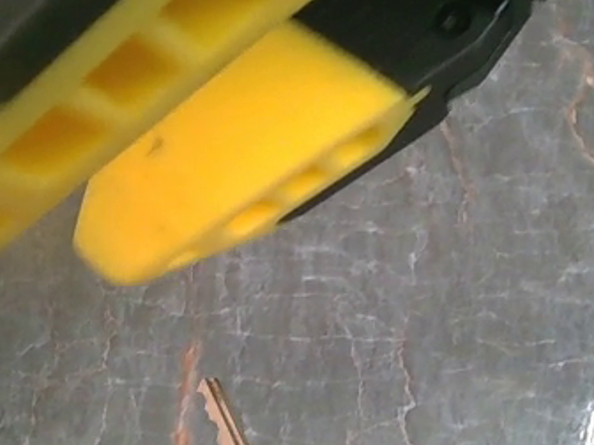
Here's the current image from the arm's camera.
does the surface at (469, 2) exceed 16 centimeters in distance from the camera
No.
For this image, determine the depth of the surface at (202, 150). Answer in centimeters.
12.3 centimeters.
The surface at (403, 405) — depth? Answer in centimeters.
26.1 centimeters.
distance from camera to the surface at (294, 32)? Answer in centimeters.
It's about 12.2 centimeters away.
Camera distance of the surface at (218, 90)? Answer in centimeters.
12.4 centimeters or so.
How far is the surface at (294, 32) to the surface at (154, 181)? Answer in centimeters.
roughly 3.5 centimeters
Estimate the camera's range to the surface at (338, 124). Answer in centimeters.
I'd estimate 11.6 centimeters.
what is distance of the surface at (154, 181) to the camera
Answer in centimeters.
It's roughly 12.5 centimeters from the lens.
